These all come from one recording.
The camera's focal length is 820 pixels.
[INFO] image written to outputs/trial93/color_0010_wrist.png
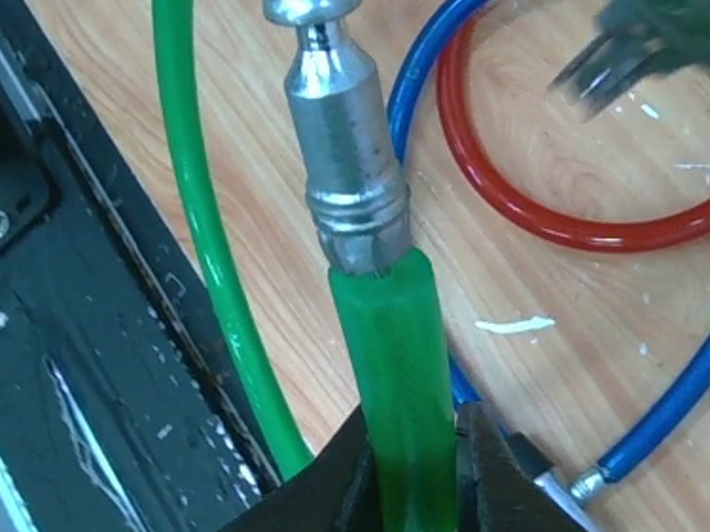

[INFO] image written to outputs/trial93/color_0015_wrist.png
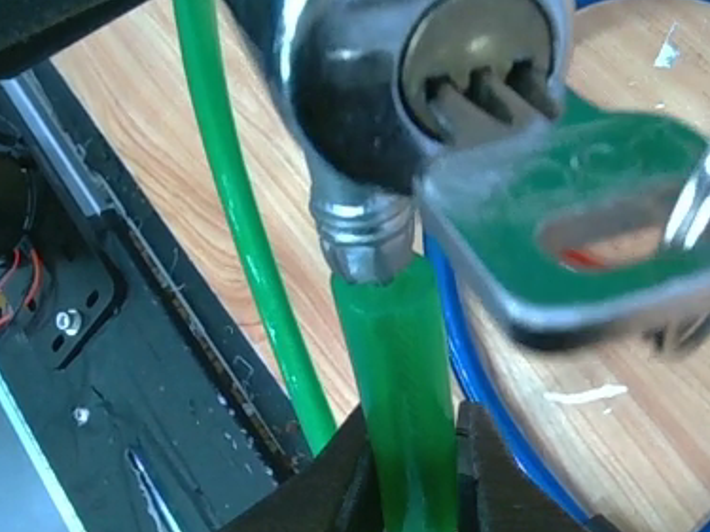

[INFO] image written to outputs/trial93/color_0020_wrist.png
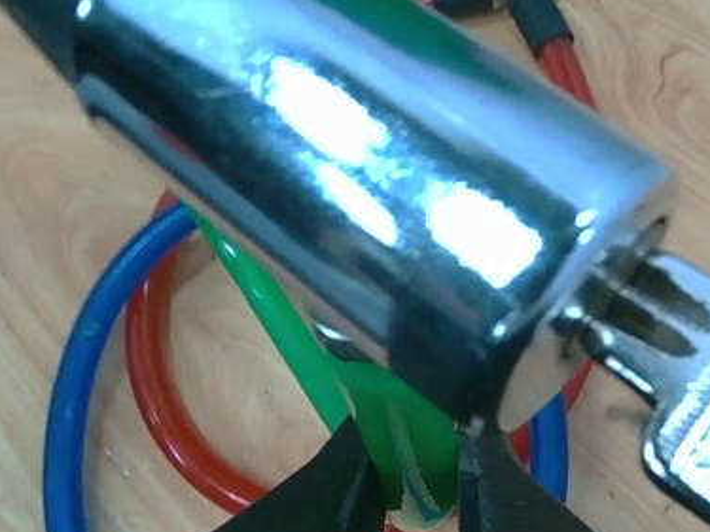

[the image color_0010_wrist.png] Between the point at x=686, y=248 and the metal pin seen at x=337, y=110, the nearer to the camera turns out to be the metal pin seen at x=337, y=110.
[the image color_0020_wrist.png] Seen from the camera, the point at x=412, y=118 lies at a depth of 9.2 cm.
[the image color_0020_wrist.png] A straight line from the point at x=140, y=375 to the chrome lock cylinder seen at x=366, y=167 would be 22.0 cm long.
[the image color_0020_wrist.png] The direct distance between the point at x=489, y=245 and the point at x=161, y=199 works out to 24.2 cm.
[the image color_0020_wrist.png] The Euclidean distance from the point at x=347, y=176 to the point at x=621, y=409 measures 19.9 cm.
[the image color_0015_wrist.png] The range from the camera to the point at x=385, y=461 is 11.1 cm.
